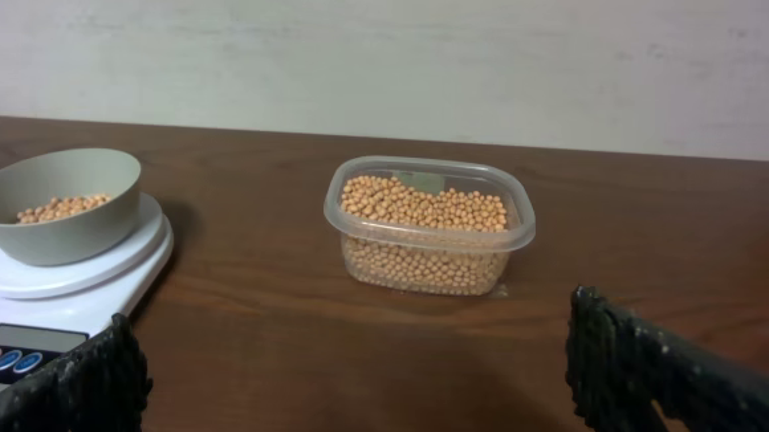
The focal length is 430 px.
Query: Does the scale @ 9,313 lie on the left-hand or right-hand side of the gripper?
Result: left
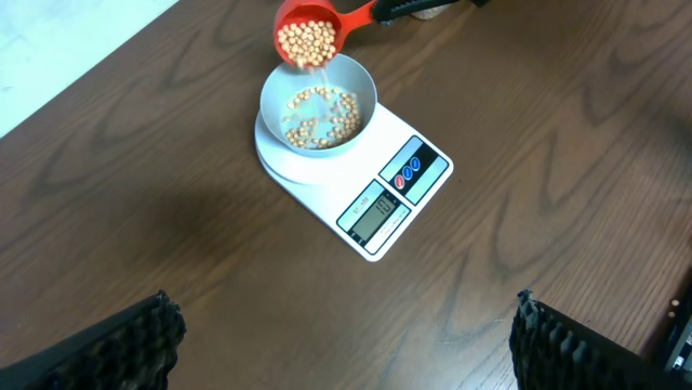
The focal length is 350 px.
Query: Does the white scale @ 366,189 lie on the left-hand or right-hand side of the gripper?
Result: right
